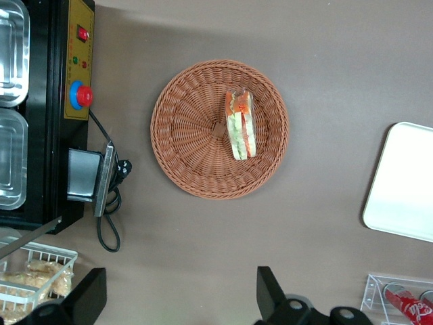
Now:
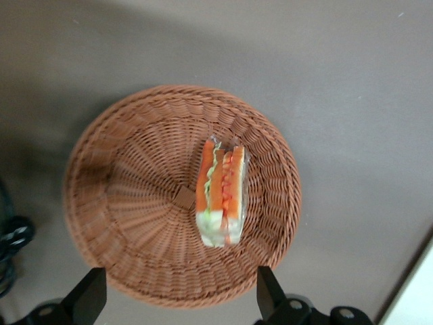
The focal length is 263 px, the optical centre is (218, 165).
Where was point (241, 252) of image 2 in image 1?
[259, 163]
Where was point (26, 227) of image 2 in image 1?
[127, 163]
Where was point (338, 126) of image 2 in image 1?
[305, 74]
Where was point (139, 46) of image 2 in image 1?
[180, 47]
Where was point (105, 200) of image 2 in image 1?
[171, 140]
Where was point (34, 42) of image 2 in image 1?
[124, 55]
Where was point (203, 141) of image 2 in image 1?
[225, 94]
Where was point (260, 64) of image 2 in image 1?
[251, 46]
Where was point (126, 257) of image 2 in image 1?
[188, 174]
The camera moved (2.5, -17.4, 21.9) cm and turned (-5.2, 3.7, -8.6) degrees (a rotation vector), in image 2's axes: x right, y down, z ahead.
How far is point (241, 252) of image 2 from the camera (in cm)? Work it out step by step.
In image 1: (259, 163)
Lens distortion: small
With the camera's turn undone = (259, 163) rotated by (5.2, -3.7, 8.6) degrees = (244, 144)
Parallax in y = 144 - 252 = -108 px
Pixels from centre = 144 - 165 = -21 px
Depth = (focal length * move down - pixels from centre * move ahead) / parallax = (263 * (-17.4) - (-21) * 21.9) / (-108) = (-4576.2 - (-459.9)) / (-108) = -4116.3 / (-108) = 38.1 cm
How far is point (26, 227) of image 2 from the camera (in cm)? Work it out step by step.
In image 1: (127, 163)
Lens distortion: small
With the camera's turn undone = (127, 163) rotated by (5.2, -3.7, 8.6) degrees = (110, 123)
Parallax in y = 123 - 227 = -104 px
Pixels from centre = 123 - 165 = -42 px
Depth = (focal length * move down - pixels from centre * move ahead) / parallax = (263 * (-17.4) - (-42) * 21.9) / (-104) = (-4576.2 - (-919.8)) / (-104) = -3656.4 / (-104) = 35.2 cm
